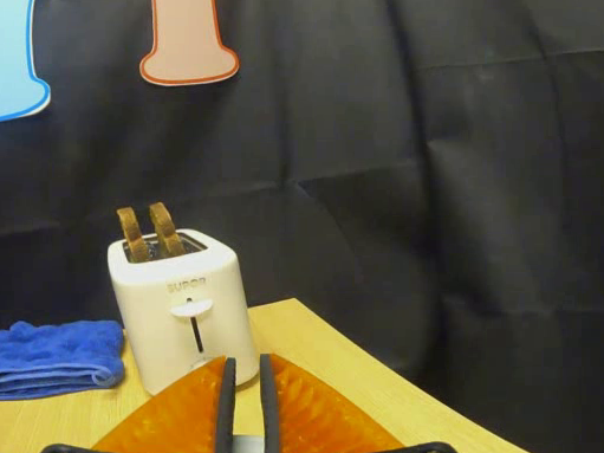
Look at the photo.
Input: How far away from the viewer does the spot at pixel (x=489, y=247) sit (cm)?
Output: Approximately 46.1 centimeters.
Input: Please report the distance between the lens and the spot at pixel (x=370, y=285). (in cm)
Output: Approximately 61.4 centimeters.
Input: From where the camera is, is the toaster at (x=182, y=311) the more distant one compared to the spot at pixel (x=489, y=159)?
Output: No.
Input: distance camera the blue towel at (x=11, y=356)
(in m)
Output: Approximately 0.333 meters.
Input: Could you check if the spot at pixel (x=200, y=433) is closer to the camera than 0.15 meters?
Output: Yes.
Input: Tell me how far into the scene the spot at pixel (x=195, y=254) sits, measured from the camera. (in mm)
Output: Approximately 346 millimeters.
